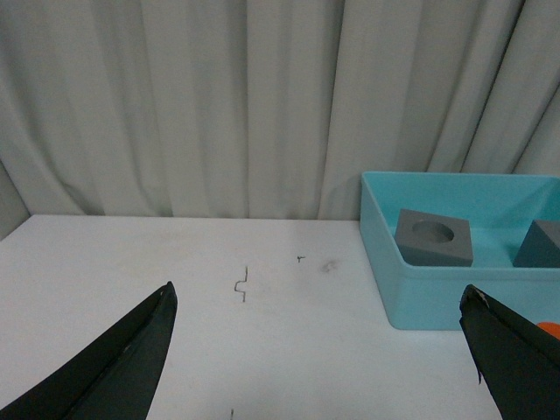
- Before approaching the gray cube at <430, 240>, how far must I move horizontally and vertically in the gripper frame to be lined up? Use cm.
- right 18.2cm, down 17.7cm
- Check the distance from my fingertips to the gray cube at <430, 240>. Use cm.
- 38.3cm
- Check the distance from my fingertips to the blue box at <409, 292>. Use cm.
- 30.2cm
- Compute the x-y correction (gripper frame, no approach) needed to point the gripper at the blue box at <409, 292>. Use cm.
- right 12.8cm, down 18.6cm
